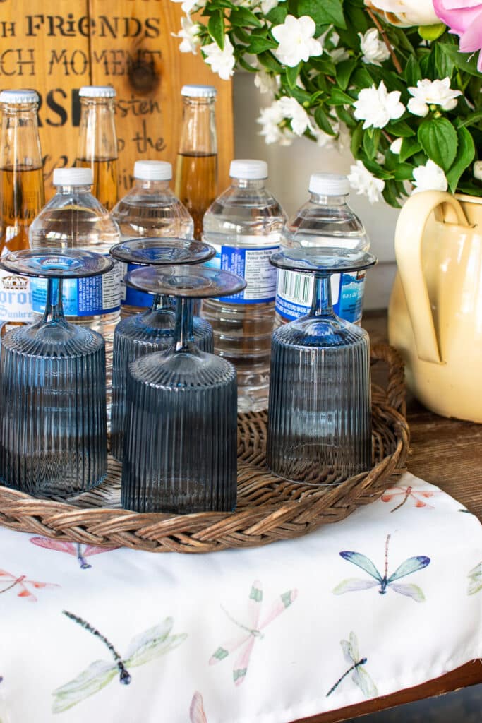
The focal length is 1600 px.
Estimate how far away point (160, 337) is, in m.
1.121
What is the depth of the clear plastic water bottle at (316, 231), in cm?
119.9
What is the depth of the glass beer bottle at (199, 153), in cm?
130.0
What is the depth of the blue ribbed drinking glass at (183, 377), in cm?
103.5
